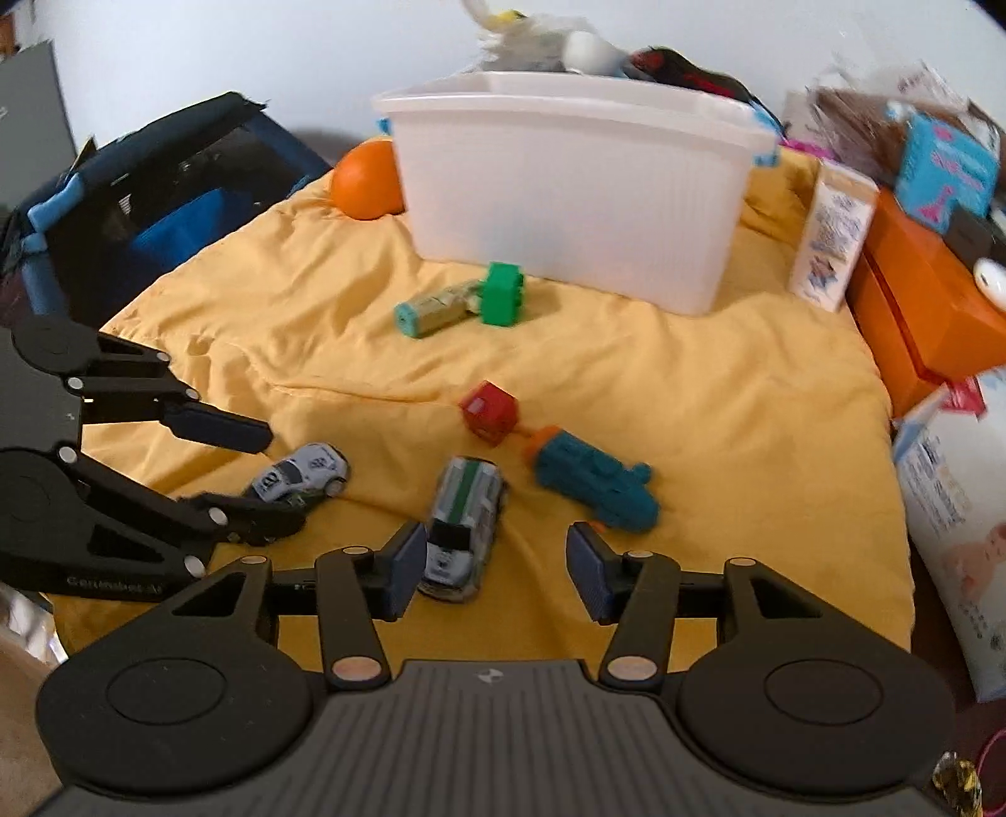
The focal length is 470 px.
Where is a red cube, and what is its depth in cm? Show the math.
Position in the image: (490, 410)
Opposite edges: (472, 393), (510, 431)
Size in the image = sqrt((510 - 472)**2 + (431 - 393)**2) = 54 px
True size ~ 2.6 cm
Distance from the camera = focal length * true size / size in the image = 470 * 2.6 / 54 = 22.6 cm
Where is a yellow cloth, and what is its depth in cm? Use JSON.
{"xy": [756, 406], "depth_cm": 22.7}
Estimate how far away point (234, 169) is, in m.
0.790
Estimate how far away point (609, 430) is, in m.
0.227
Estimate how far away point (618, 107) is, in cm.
20.4
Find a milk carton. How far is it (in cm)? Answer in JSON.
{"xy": [843, 205], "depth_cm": 25.2}
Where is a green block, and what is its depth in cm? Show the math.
Position in the image: (504, 282)
Opposite edges: (482, 292), (522, 295)
Size in the image = sqrt((522 - 482)**2 + (295 - 292)**2) = 40 px
True size ~ 2.5 cm
Distance from the camera = focal length * true size / size in the image = 470 * 2.5 / 40 = 29.4 cm
